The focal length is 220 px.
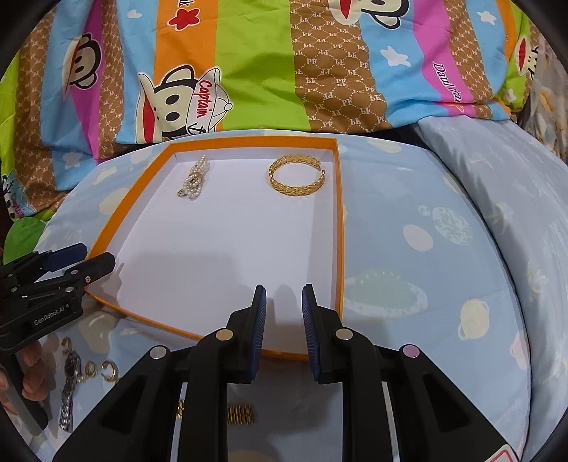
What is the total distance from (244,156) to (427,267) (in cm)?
22.1

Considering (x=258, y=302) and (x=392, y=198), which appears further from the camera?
(x=392, y=198)

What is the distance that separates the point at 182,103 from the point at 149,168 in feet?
0.693

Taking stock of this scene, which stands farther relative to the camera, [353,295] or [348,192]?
[348,192]

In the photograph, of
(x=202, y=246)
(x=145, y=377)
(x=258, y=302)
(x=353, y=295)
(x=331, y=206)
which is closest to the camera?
(x=145, y=377)

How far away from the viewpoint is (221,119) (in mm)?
343

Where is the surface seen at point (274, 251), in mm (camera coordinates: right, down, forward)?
(-8, 10, 167)

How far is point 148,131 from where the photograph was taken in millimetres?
347

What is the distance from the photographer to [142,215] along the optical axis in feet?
0.653

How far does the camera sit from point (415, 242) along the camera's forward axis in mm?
165

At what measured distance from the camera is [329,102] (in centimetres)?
30.8

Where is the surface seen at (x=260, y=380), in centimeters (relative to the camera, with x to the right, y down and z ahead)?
(-1.5, 8.3, 11.1)

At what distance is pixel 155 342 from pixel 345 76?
1.484 feet

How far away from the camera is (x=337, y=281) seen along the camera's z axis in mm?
144

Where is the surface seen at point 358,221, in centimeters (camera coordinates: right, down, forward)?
(6.3, -1.5, 18.2)

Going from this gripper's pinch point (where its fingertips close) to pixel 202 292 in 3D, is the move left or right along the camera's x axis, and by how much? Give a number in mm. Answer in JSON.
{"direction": "left", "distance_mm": 61}

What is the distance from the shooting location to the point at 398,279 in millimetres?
145

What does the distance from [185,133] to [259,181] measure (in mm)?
236

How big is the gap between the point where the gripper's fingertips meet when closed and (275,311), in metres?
0.015

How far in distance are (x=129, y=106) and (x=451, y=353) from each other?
62.9cm

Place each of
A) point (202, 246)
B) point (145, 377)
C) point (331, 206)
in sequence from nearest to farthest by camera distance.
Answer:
point (145, 377) < point (202, 246) < point (331, 206)

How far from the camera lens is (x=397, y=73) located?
0.287 metres

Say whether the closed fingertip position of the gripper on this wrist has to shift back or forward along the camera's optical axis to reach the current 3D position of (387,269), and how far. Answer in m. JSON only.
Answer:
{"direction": "forward", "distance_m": 0.023}

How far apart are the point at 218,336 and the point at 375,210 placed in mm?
170

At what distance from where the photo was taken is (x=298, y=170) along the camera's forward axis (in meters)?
0.226

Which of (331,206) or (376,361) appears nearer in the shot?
(376,361)

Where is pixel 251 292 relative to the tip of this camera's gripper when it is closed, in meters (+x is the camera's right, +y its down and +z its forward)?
(-0.024, 0.000, 0.018)
